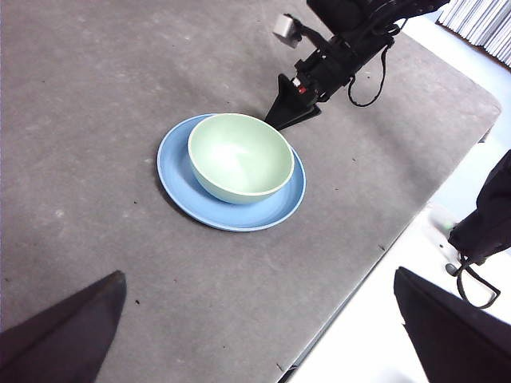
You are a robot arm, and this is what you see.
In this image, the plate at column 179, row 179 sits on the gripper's left.
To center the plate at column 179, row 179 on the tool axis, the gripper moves 0.106 metres left and 0.076 metres down.
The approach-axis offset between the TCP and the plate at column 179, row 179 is 0.334 metres.
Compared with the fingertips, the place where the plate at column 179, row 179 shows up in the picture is higher.
